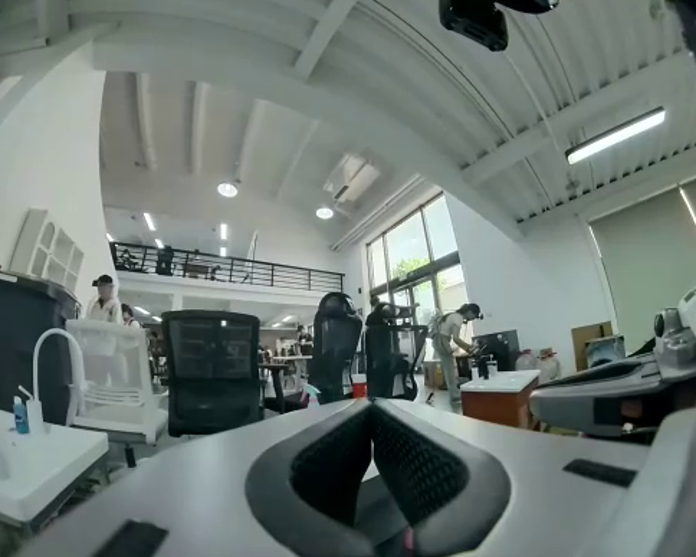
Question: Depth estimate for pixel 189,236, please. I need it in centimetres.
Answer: 524.4 centimetres

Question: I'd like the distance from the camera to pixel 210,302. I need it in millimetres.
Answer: 5162 millimetres

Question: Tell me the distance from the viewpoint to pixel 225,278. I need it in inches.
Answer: 218.6 inches

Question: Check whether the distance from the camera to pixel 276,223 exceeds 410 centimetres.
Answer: yes

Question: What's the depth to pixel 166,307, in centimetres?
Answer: 447.7 centimetres

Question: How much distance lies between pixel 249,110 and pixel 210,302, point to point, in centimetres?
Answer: 467.5 centimetres

